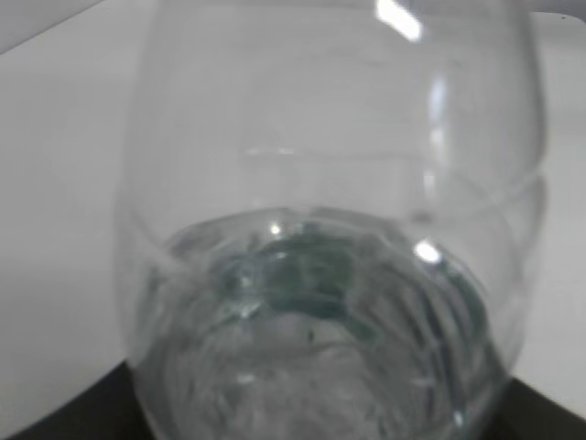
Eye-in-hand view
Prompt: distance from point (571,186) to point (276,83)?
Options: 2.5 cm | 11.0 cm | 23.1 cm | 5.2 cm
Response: 23.1 cm

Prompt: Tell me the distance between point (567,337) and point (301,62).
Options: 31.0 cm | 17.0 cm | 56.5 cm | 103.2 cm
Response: 31.0 cm

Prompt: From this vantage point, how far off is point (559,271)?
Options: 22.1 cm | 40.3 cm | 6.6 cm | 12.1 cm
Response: 22.1 cm

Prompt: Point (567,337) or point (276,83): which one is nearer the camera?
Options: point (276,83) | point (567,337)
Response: point (567,337)

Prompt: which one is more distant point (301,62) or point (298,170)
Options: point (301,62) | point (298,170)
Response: point (301,62)

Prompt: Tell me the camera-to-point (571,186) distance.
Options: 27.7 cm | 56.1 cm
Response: 27.7 cm

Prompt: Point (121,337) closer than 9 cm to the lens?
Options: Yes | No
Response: No

